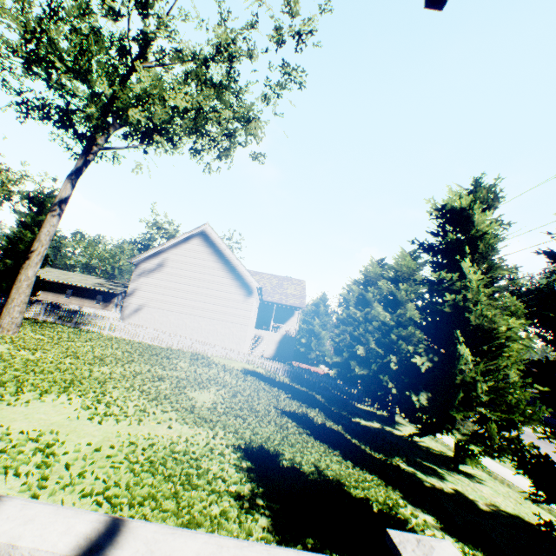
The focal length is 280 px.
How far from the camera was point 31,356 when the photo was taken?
9.49 m

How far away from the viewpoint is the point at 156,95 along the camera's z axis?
59.2ft

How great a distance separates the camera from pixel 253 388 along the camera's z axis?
1313 centimetres

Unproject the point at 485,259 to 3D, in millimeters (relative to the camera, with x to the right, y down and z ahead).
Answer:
(8623, -777, 11570)

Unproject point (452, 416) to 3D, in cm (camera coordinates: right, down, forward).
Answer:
(639, 509, 1020)

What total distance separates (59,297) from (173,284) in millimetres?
34627

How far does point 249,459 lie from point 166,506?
106 inches

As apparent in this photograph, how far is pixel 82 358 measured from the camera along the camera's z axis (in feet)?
34.6

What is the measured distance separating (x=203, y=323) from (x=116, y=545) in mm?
21526

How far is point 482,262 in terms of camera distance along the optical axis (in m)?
12.0

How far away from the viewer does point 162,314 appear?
73.6ft

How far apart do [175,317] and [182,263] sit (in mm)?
4495

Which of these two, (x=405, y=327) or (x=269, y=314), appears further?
(x=269, y=314)

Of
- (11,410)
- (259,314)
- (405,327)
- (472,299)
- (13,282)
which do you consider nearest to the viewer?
(11,410)

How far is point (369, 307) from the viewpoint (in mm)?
22781

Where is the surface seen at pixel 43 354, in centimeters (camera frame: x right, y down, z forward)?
(-851, 276, 1010)

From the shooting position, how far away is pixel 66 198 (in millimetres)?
14219

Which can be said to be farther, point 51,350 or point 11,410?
point 51,350

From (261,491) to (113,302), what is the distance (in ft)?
157

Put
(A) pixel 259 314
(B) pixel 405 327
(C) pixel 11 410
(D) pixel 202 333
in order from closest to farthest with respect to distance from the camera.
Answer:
(C) pixel 11 410 < (B) pixel 405 327 < (D) pixel 202 333 < (A) pixel 259 314

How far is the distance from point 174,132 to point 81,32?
10.7 meters

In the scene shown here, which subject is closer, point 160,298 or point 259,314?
point 160,298

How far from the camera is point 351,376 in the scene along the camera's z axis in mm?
20922
